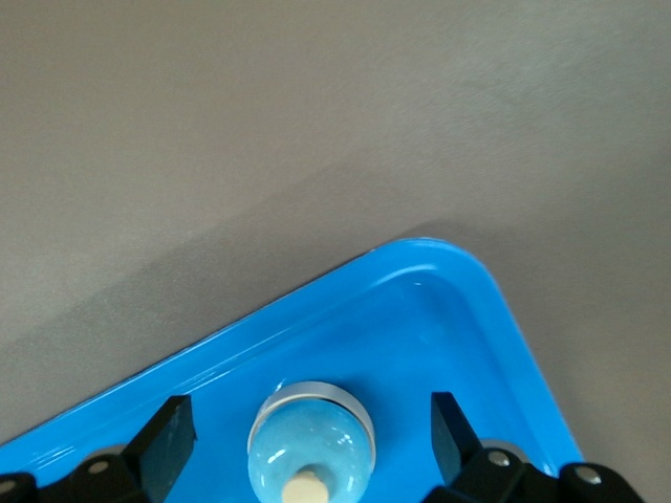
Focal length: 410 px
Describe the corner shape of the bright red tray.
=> The tray is blue, not red, and its visible corner is rounded.
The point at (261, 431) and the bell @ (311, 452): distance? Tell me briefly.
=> 2.8 centimetres
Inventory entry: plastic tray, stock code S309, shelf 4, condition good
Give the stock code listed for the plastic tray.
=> S309
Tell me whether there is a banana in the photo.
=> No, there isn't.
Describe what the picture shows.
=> A glossy tray on a plain grayish-beige surface holds a shiny light blue dome with a pale rim and a cream knob, with two black gripper fingers at the bottom edge.
